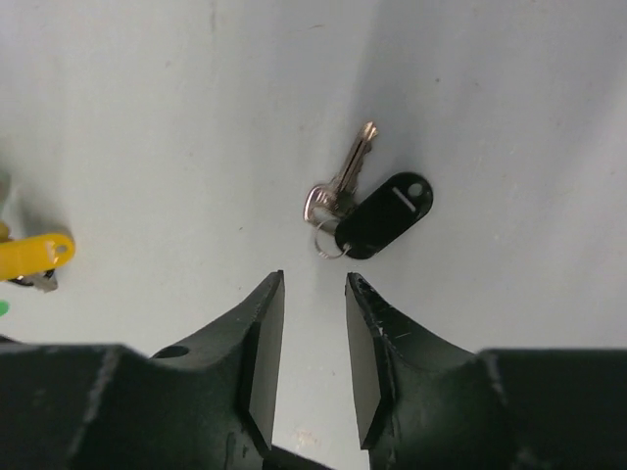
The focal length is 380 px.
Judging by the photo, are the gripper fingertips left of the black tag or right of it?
left
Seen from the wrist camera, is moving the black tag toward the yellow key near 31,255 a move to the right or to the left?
left
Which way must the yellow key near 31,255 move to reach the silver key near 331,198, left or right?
right
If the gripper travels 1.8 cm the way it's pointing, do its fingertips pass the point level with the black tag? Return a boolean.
false
